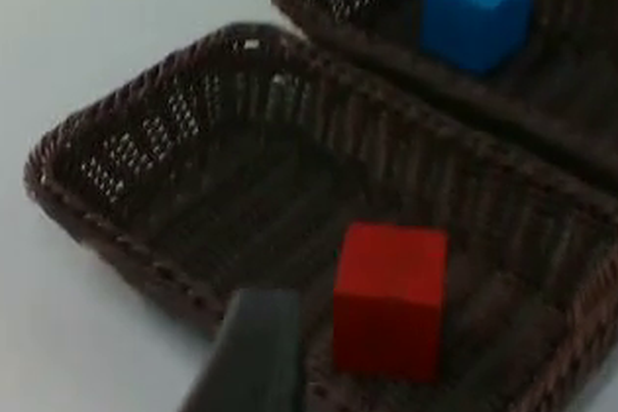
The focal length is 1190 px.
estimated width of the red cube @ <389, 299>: 1.9 inches.
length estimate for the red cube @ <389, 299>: 2.8 inches.
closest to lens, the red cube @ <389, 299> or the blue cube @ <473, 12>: The red cube.
